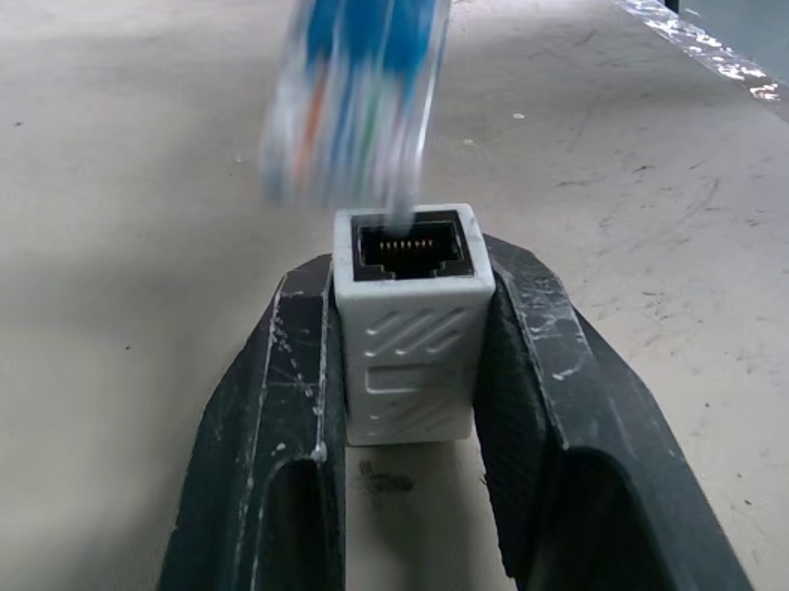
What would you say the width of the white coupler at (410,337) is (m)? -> 0.019
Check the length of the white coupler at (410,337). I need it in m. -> 0.033
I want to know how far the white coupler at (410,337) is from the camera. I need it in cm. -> 7.8
